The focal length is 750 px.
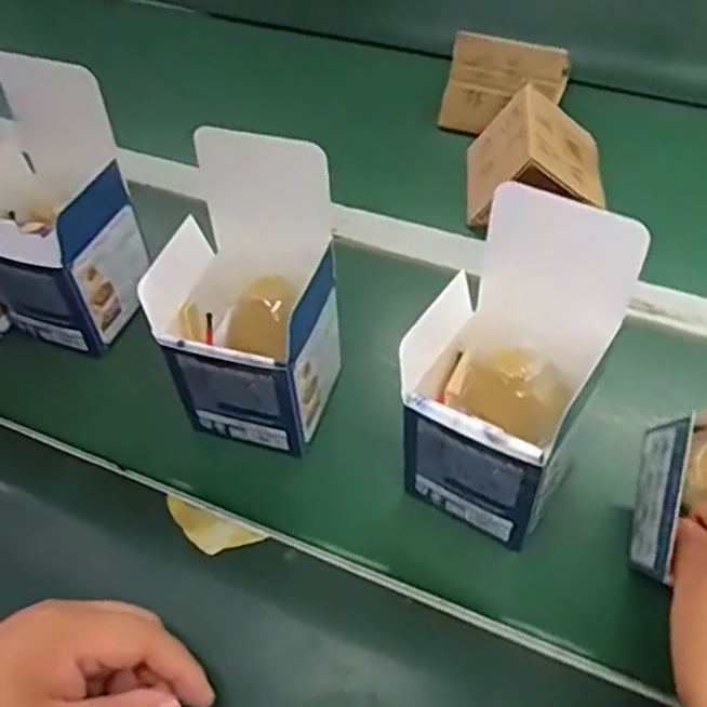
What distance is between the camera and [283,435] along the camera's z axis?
18.70 inches

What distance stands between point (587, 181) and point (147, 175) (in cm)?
37.6

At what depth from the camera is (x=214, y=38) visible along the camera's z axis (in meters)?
0.840

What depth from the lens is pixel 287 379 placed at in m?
0.428

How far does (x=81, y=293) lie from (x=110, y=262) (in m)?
0.031

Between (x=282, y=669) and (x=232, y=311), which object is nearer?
(x=282, y=669)

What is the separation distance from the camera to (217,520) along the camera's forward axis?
453mm

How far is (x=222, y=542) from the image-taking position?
0.447 meters

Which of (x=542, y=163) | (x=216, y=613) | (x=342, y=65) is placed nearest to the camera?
(x=216, y=613)

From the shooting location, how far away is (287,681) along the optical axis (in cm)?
40.6

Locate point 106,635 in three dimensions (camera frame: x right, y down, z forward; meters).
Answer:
(-0.117, 0.133, 0.354)

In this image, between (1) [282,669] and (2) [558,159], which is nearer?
(1) [282,669]

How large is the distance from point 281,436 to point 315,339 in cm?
6.9

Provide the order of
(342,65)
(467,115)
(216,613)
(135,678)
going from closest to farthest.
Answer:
(135,678)
(216,613)
(467,115)
(342,65)

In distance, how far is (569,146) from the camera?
62.3 centimetres

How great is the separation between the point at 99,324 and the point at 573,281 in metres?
0.327

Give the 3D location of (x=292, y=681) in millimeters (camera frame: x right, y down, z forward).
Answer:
(-33, 178, 407)

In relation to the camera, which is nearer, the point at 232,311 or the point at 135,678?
the point at 135,678

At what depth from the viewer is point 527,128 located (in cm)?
60.0

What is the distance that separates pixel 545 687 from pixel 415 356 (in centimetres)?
18.6

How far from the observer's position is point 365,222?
1.831ft

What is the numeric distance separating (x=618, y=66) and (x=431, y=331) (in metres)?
0.769

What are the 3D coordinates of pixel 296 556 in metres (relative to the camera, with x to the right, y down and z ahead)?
(-0.034, 0.121, 0.446)
